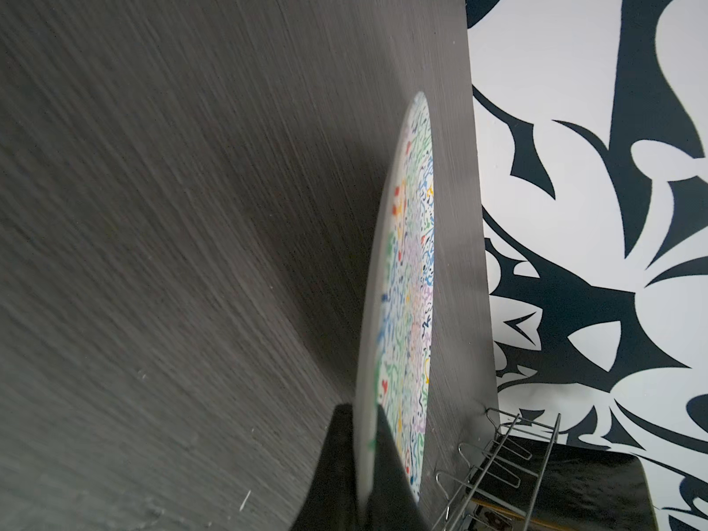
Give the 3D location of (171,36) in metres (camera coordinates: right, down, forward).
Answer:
(-0.069, -0.081, 0.110)

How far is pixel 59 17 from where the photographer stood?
89 mm

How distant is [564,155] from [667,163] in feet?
0.29

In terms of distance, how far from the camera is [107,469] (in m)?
0.12

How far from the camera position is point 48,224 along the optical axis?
9.6cm

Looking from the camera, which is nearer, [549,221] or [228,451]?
[228,451]

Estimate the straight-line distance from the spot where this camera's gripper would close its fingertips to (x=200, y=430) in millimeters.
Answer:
94

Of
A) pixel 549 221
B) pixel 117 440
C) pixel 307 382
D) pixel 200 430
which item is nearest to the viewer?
pixel 117 440

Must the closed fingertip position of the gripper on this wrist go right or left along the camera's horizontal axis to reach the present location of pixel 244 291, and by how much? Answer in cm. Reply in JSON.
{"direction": "left", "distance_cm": 5.5}

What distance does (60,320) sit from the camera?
0.334 feet

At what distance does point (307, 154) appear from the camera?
0.539 feet

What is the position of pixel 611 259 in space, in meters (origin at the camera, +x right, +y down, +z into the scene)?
(0.333, -0.008, 0.381)

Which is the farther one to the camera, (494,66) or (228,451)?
(494,66)

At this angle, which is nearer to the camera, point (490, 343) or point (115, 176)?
point (115, 176)

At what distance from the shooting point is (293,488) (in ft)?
0.67

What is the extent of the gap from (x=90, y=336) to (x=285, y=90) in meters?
0.13

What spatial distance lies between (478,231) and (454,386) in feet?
0.67

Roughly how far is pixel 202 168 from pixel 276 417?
0.451 feet

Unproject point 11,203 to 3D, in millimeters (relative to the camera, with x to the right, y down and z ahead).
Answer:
(-102, -17, 89)

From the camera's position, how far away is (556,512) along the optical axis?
0.39 meters

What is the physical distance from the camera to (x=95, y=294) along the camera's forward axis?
10.8cm

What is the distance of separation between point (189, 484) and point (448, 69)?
1.119ft

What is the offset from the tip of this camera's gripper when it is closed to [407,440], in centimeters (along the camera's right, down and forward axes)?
(3.4, 5.6, 9.5)

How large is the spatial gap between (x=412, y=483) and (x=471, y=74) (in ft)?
1.25

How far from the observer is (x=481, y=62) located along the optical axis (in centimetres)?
32.4

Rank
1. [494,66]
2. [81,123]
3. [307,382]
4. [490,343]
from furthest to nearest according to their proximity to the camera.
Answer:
[490,343]
[494,66]
[307,382]
[81,123]

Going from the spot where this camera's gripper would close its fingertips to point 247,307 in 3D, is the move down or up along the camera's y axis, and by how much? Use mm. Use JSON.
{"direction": "up", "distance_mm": 28}
